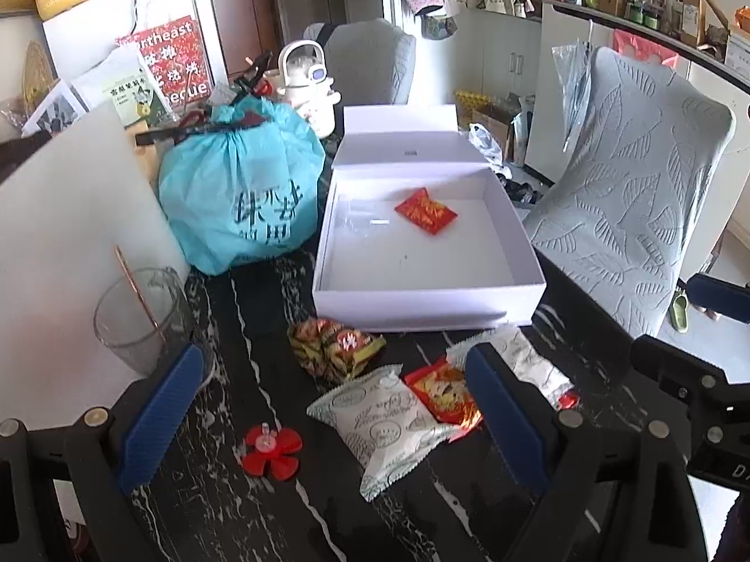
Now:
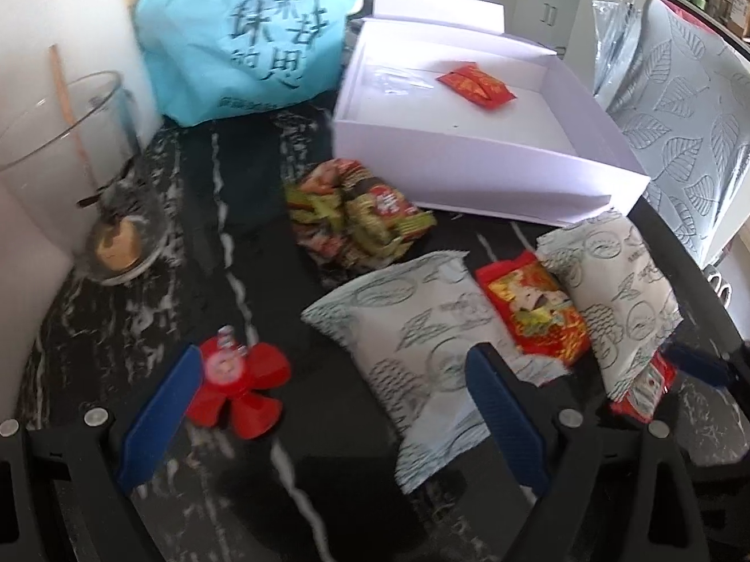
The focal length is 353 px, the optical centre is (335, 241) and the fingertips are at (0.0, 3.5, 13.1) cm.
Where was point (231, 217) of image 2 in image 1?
[254, 347]
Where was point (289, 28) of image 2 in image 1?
[276, 209]
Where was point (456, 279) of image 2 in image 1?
[390, 385]
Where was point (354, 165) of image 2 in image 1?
[326, 324]
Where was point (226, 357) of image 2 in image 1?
[266, 438]
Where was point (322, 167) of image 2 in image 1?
[308, 323]
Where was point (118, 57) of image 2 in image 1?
[153, 231]
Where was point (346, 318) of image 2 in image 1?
[329, 412]
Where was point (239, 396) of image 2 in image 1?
[274, 458]
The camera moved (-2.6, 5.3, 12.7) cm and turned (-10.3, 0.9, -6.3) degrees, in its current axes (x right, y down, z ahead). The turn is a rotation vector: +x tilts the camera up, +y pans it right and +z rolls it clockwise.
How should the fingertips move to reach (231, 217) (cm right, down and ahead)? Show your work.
In image 1: (254, 347)
Lens distortion: too large to triangulate
Depth by eye ≈ 22.7 cm
Right of the camera ≈ -6.9 cm
Down from the camera ≈ -1.6 cm
From the fingertips = (right, down, depth) - fingertips = (-6.9, -1.6, 22.7) - (0.0, 3.5, 13.1) = (-6.9, -5.1, 9.6) cm
Between the fingers? no
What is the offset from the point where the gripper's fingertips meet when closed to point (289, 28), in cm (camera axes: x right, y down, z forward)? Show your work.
In image 1: (276, 209)
Lens distortion: too large to triangulate
Depth by eye ≈ 22.6 cm
Right of the camera ≈ -3.4 cm
Down from the camera ≈ -15.8 cm
From the fingertips = (right, down, depth) - fingertips = (-3.4, -15.8, 22.6) - (0.0, 3.5, 13.1) = (-3.4, -19.3, 9.5) cm
Between the fingers? no
